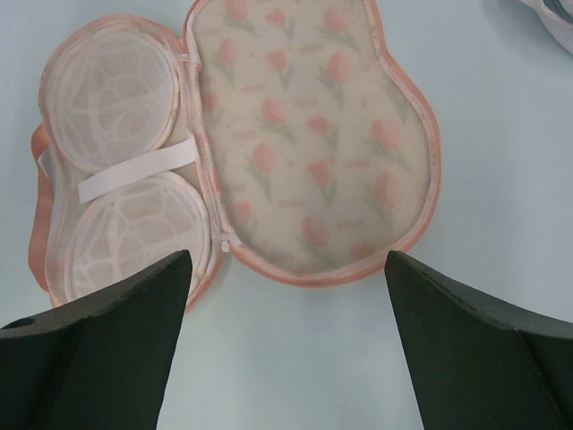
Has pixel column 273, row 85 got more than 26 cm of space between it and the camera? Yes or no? Yes
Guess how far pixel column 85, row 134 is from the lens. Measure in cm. 36.4 cm
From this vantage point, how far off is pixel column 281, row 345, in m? 0.293 m
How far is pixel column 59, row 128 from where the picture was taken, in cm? 36.4 cm
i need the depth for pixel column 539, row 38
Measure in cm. 27.8 cm
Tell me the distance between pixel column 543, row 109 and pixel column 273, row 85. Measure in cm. 22.7 cm
